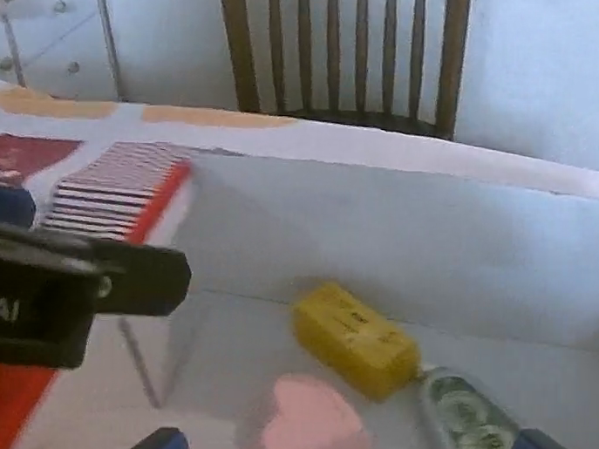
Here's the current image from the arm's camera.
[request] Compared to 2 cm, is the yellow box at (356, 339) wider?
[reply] yes
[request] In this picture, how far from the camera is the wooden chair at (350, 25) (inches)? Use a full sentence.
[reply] The z-distance from the camera to the wooden chair at (350, 25) is 46.2 in.
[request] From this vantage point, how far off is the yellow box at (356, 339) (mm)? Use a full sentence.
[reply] The yellow box at (356, 339) appears at a camera distance of 364 mm.
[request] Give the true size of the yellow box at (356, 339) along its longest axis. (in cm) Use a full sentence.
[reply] The actual length of the yellow box at (356, 339) is close to 8.1 cm.
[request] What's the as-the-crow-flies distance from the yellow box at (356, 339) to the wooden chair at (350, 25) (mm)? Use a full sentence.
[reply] A string stretched from the yellow box at (356, 339) to the wooden chair at (350, 25) would measure 968 mm.
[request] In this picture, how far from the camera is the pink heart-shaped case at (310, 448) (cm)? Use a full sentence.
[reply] In this image, the depth of the pink heart-shaped case at (310, 448) is roughly 32.3 cm.
